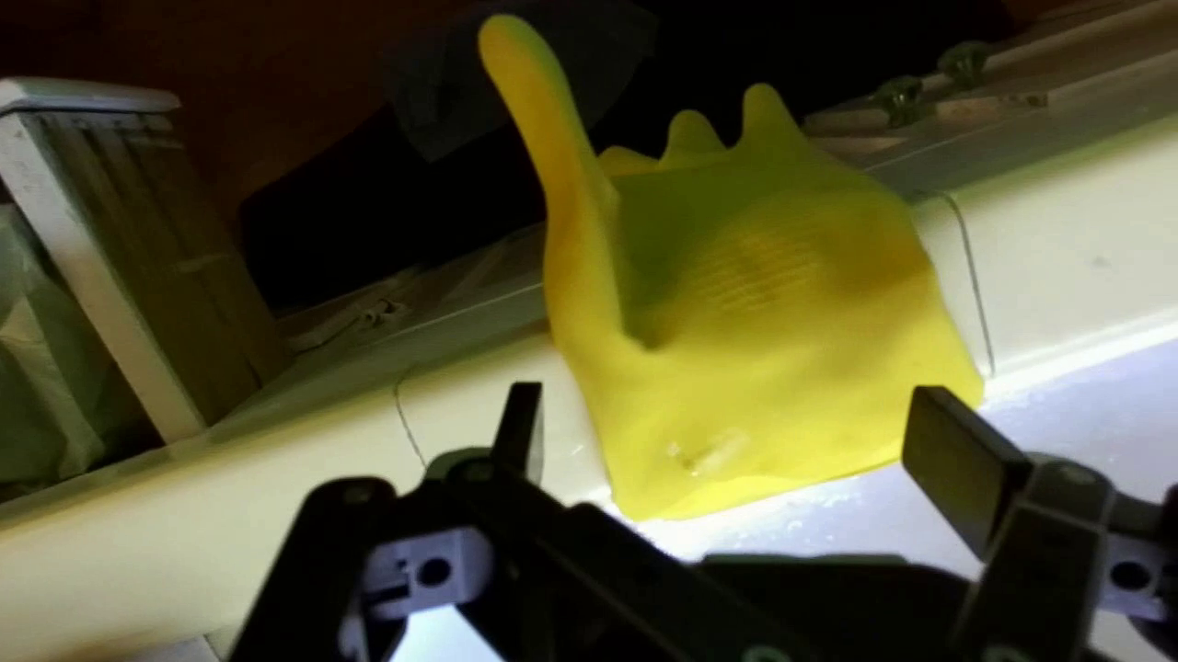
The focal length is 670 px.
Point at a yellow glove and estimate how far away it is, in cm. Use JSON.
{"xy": [782, 367], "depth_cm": 17.3}
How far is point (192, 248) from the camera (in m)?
0.347
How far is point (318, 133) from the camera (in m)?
0.995
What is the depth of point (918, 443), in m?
0.153
